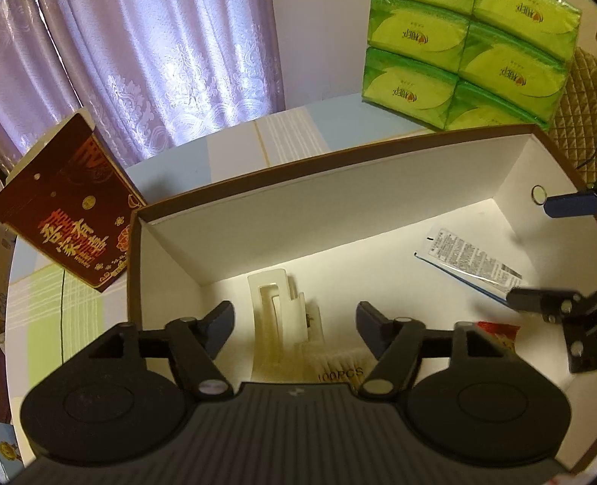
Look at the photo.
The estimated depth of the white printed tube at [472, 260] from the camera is 230 mm.
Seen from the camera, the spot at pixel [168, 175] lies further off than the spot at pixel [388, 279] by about 84 mm.
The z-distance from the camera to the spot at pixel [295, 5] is 662 mm.
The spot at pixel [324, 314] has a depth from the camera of 232 mm.
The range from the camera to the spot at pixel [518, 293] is 132 mm.
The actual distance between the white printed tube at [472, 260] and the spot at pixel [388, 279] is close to 86 mm.
